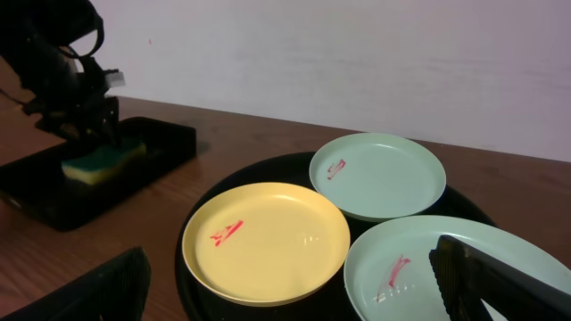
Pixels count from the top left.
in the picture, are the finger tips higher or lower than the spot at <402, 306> The finger tips are higher in the picture.
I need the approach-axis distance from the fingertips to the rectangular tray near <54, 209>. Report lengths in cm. Around 21.9 cm to go.
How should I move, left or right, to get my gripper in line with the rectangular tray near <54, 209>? Confirmed: left.
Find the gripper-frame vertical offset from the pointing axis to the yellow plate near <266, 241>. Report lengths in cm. It's 15.5 cm down.
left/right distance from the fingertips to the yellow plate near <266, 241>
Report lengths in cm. Roughly 2.1 cm to the left.
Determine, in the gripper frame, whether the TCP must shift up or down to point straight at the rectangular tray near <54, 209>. It's down in the gripper's frame.
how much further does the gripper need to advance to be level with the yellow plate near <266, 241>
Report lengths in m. About 0.194 m, forward only.
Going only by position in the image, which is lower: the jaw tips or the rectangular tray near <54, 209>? The jaw tips are lower in the image.
